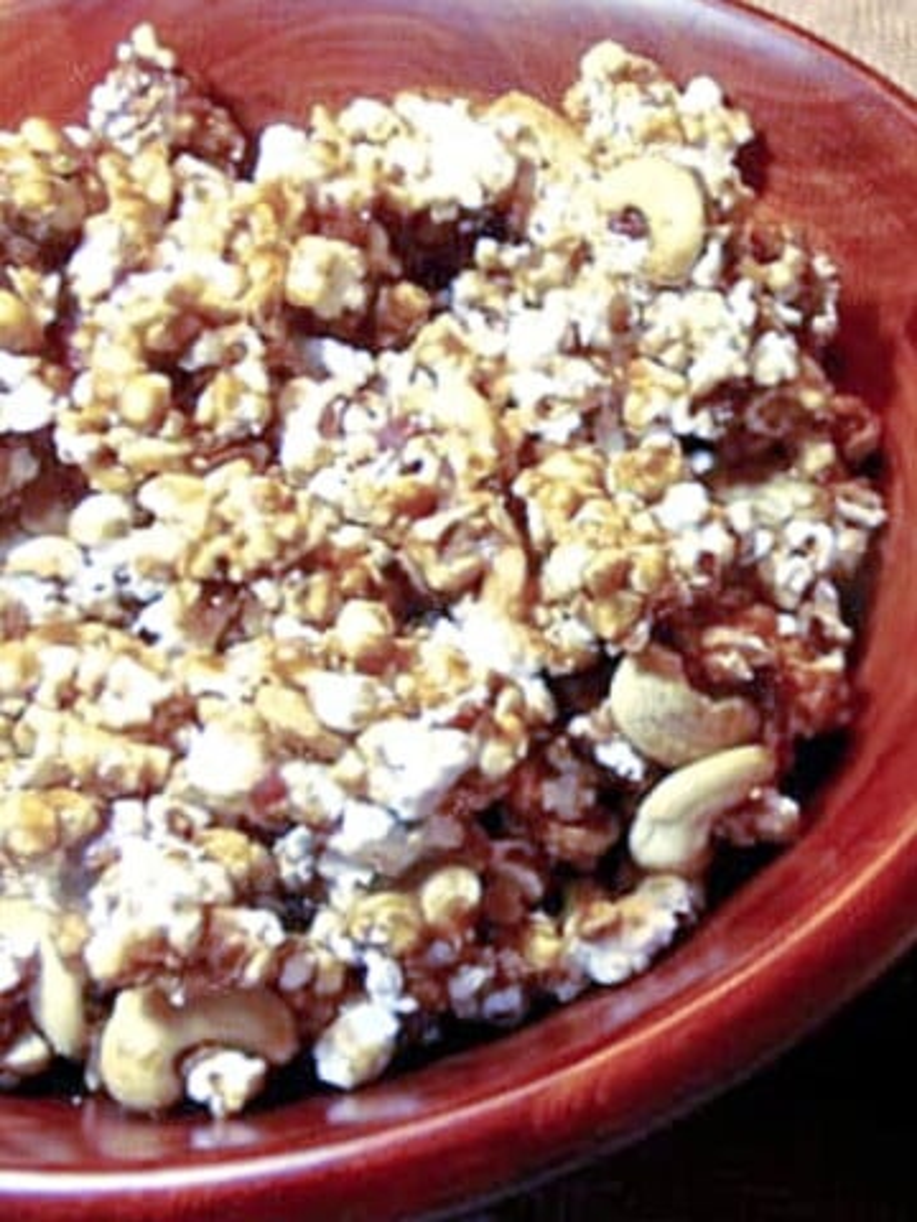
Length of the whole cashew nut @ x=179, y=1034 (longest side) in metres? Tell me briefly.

Approximately 0.028 metres.

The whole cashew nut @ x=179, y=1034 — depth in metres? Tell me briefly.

Around 0.531 metres.

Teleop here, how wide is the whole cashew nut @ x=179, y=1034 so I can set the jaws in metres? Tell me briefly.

I'd say 0.016 metres.

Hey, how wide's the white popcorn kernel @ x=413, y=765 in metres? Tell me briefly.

0.015 metres or so.

